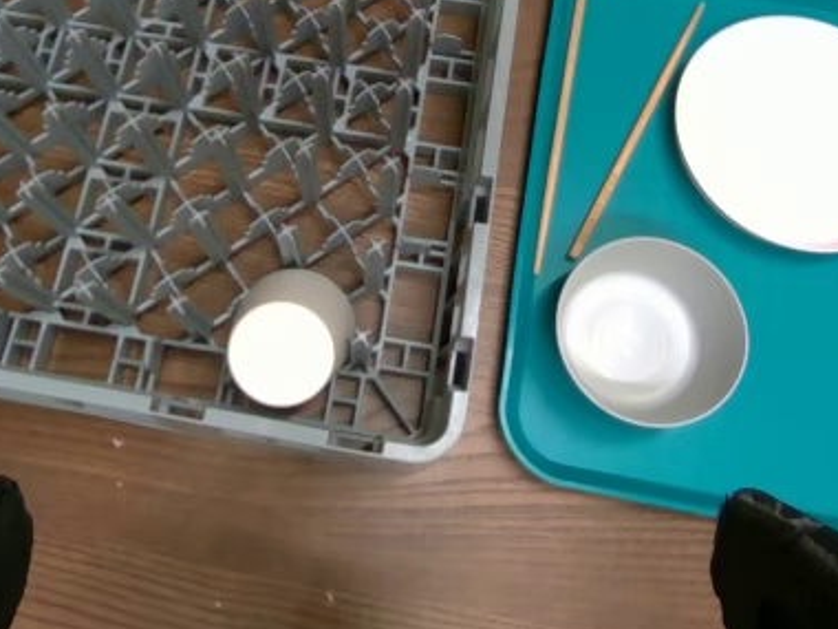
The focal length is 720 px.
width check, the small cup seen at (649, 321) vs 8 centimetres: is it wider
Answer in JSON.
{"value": true}
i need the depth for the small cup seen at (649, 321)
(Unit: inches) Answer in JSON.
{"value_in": 19.2}
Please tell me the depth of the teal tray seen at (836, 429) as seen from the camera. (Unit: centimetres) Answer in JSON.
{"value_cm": 47.8}
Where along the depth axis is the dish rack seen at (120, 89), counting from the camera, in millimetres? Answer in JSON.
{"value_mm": 514}
